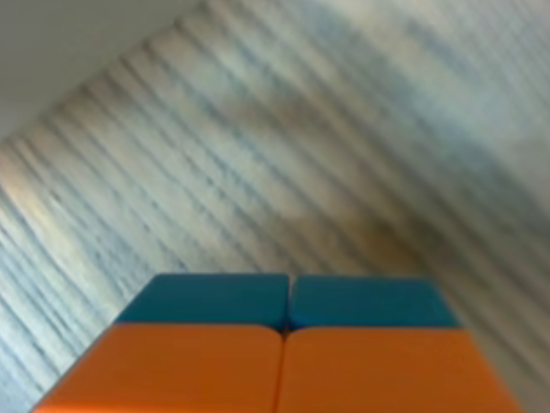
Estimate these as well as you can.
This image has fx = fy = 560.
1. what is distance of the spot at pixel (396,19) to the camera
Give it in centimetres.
15.5 cm.
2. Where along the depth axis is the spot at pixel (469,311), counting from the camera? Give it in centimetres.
16.5 cm.
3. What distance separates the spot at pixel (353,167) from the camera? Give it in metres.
0.162 m.
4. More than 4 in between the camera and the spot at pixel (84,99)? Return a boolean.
True
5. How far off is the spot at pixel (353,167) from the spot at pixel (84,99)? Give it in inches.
3.2 in.
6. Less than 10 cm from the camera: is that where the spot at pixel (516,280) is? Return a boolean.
False
